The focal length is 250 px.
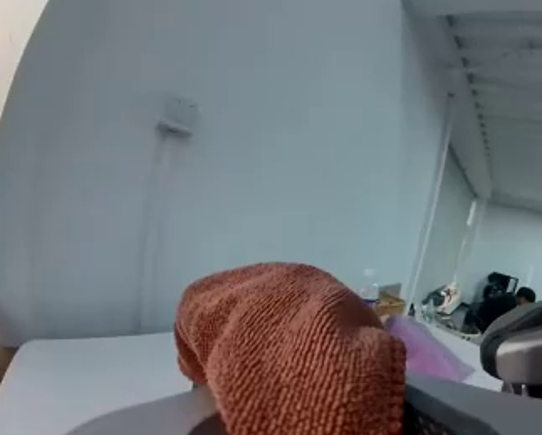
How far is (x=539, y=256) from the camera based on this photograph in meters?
2.876

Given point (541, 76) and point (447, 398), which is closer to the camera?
point (447, 398)

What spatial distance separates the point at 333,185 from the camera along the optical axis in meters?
0.991

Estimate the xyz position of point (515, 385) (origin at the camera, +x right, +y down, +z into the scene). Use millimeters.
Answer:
(119, 86, 73)

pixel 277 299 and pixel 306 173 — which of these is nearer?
pixel 277 299

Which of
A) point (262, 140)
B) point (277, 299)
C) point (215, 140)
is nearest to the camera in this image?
point (277, 299)

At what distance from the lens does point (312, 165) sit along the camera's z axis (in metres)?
0.899

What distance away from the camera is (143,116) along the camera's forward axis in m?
0.552

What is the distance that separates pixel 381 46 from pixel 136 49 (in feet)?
3.502

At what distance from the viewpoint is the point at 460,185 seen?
9.672ft

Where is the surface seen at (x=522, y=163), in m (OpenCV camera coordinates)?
(3.497, -0.885, 2.473)

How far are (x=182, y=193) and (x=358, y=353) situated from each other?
0.635 metres

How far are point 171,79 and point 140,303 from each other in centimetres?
53.1

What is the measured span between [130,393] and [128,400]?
0.015 metres

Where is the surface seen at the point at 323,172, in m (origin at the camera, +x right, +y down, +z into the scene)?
(0.191, -0.174, 0.939)

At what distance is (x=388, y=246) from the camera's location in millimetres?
1423

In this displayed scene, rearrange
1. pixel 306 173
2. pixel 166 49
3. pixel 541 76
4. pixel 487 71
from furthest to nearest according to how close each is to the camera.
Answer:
1. pixel 487 71
2. pixel 541 76
3. pixel 306 173
4. pixel 166 49

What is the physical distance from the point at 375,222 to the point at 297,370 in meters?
1.312

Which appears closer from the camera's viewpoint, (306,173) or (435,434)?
(435,434)

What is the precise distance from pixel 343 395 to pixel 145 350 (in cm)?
55.7

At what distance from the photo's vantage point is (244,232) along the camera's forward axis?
76.9cm

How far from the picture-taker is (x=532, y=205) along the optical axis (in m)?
3.069

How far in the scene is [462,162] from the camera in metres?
2.763
